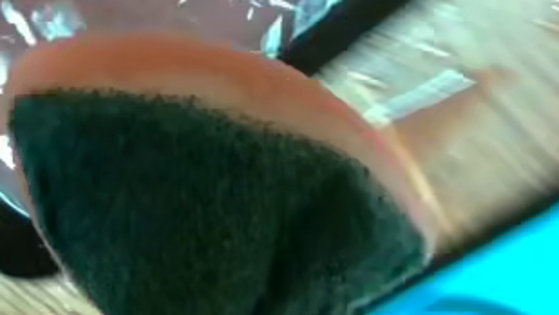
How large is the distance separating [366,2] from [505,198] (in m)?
0.132

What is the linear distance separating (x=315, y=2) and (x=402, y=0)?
3.4 centimetres

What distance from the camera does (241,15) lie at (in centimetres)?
23.8

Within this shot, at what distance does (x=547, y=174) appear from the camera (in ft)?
1.019

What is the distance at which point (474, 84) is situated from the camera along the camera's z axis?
0.278 meters

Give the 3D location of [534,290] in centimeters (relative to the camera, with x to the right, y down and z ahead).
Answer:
(13.3, 7.0, 34.6)

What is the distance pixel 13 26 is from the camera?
0.221 meters

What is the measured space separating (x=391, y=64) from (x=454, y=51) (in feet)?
0.090

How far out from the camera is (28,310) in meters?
0.302

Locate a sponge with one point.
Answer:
[210, 225]

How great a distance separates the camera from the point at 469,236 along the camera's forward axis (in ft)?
1.059

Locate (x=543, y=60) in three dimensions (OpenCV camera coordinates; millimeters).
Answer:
(113, -43, 278)

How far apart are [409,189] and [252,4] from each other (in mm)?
125

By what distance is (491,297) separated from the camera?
343 millimetres

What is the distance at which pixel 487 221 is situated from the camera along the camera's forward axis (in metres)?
0.320
